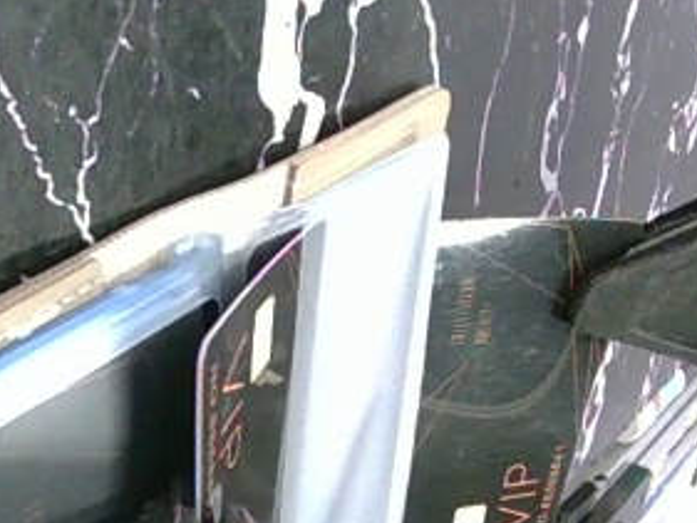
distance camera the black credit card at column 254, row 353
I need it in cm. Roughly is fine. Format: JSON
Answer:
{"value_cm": 15}
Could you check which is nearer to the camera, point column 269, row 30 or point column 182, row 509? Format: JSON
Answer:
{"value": "point column 182, row 509"}
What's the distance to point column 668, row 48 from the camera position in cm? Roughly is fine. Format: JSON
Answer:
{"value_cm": 37}
